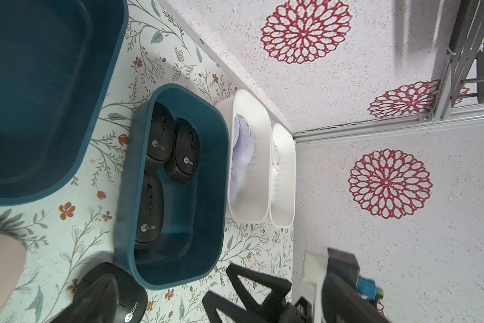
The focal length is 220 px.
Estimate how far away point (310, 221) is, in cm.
81.5
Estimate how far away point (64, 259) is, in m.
0.235
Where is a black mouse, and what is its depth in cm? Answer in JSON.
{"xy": [150, 221], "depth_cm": 28.3}
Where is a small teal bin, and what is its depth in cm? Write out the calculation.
Location: (182, 256)
Edge pixels: (122, 180), (224, 196)
Size in pixels = √((224 - 122)² + (196 - 180)²) = 103 px
Real size ≈ 16.2 cm
Distance from the camera = focal length · real size / size in pixels = 220 · 16.2 / 103 = 34.6 cm
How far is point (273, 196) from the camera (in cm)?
63.0
